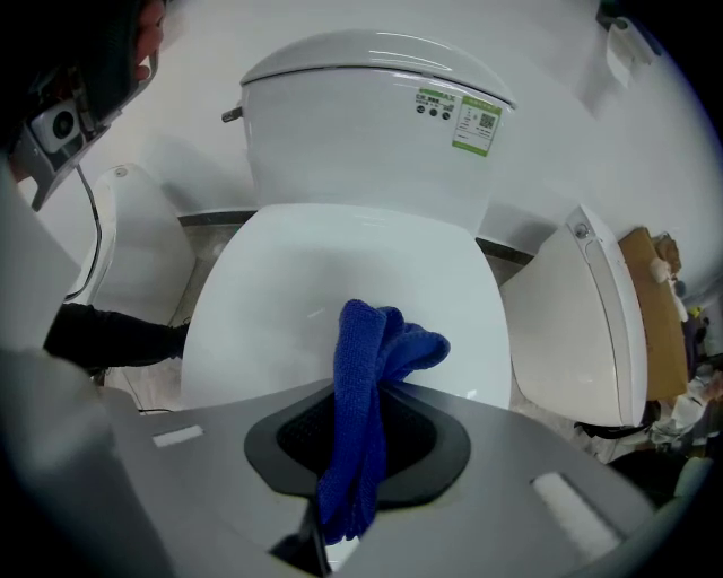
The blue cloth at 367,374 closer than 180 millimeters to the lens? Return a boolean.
True

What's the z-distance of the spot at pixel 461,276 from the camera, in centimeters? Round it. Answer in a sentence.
The z-distance from the camera to the spot at pixel 461,276 is 17 centimeters.

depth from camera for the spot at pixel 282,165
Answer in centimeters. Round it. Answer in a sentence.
The range from the camera to the spot at pixel 282,165 is 21 centimeters.

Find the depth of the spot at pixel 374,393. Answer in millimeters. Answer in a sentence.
The camera is separated from the spot at pixel 374,393 by 86 millimeters.

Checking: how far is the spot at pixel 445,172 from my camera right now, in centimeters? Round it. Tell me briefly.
The spot at pixel 445,172 sits 20 centimeters from the camera.

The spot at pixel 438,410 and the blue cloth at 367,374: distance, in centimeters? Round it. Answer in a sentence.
The segment joining the spot at pixel 438,410 and the blue cloth at 367,374 has a length of 4 centimeters.

